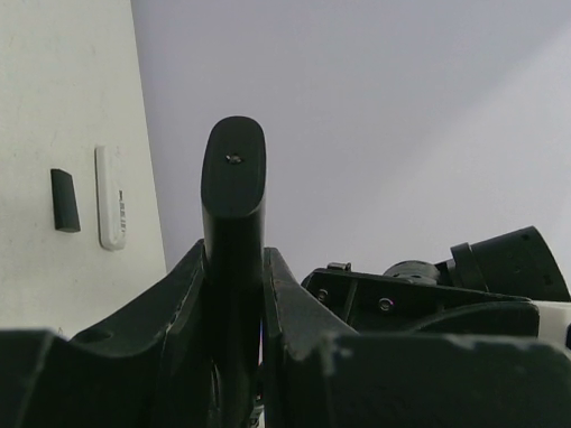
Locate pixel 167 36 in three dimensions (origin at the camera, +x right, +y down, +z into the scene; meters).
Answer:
(-0.238, -0.359, 0.864)

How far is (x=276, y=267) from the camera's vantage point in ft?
0.39

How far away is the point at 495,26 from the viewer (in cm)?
88.3

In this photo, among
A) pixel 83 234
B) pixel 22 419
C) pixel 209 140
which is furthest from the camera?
pixel 83 234

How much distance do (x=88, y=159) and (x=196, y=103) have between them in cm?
38.2

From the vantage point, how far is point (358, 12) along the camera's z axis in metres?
0.87

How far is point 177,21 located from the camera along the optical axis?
867 millimetres

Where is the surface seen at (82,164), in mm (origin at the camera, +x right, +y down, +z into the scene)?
(-238, -59, 500)

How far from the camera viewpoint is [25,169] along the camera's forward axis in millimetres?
373

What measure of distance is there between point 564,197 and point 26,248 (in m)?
0.94

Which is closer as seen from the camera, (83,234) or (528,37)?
(83,234)

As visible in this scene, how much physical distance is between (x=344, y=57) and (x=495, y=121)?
12.59 inches

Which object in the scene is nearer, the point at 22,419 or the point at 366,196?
the point at 22,419

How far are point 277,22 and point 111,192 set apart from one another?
0.53m

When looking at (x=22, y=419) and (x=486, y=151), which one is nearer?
(x=22, y=419)

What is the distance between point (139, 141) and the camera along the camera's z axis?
753mm

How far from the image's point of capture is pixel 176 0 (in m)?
0.87

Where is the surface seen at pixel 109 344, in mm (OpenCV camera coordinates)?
(-27, 20, 67)

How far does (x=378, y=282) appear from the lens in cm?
21.0

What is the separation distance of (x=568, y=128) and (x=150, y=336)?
1024mm

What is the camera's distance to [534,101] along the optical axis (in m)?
0.89

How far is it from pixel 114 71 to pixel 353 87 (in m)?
0.45

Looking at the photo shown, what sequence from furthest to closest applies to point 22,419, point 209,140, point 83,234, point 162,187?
point 162,187 → point 83,234 → point 209,140 → point 22,419
